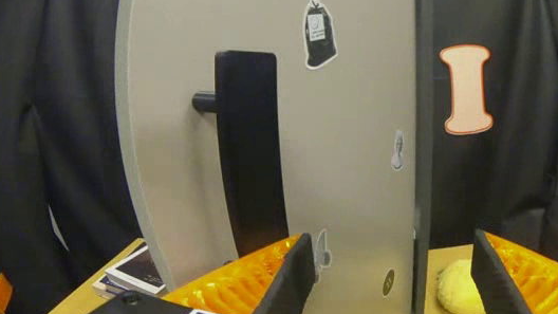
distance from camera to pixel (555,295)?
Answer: 3.0 inches.
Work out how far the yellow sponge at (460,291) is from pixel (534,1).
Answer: 39.8 inches.
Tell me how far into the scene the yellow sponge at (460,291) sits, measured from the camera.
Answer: 21.4 inches.
